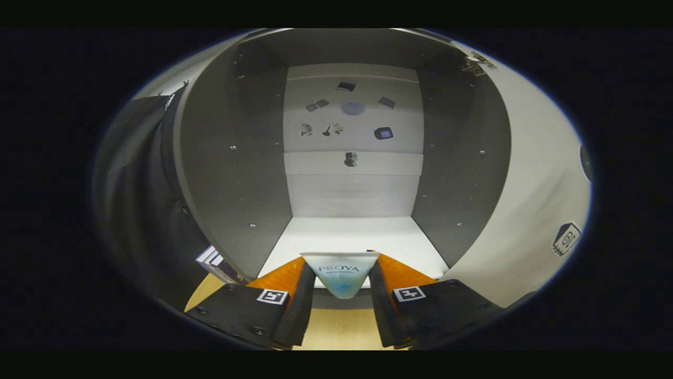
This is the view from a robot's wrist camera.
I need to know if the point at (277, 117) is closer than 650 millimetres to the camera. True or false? true
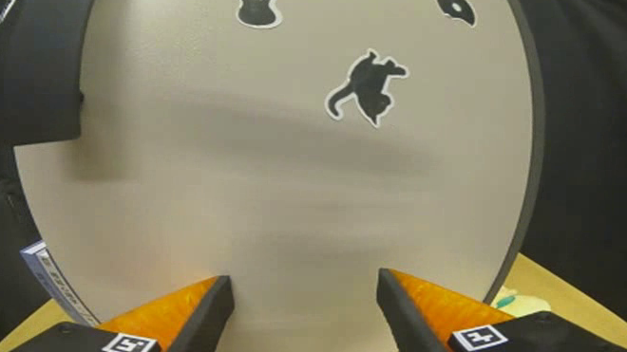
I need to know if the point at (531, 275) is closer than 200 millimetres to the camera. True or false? false
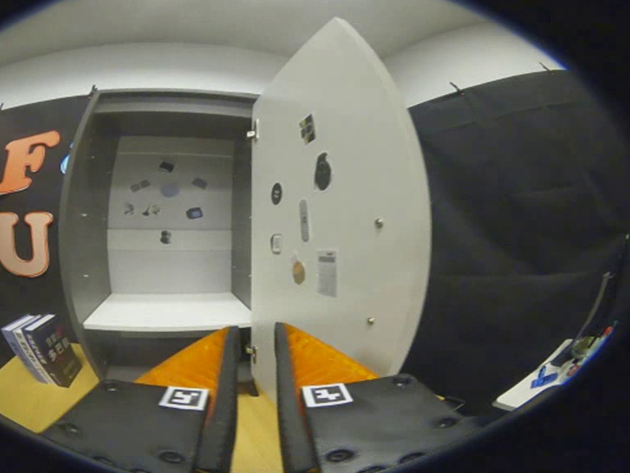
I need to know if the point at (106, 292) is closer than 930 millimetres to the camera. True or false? true
